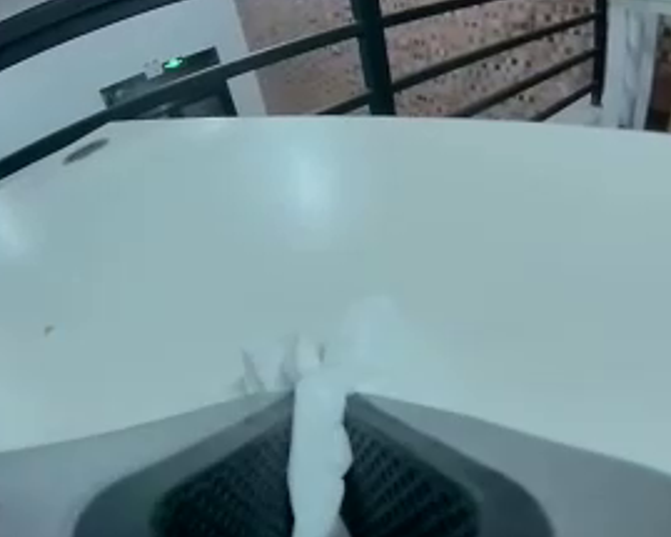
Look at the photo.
Measured in 3D, the distance from the spot at (x=517, y=206) to the spot at (x=457, y=233) is 0.04 meters.
Of the spot at (x=619, y=443) and the spot at (x=530, y=61), the more remote from the camera is the spot at (x=530, y=61).
From the viewpoint of this photo, the spot at (x=517, y=206) is 0.18 meters away.
The straight-line distance between the spot at (x=619, y=443) and the spot at (x=230, y=268) is 0.17 meters.
The estimated distance from the spot at (x=278, y=448) to the spot at (x=101, y=43) is 5.76 meters.
The scene depth at the spot at (x=230, y=268) is 0.19 meters.
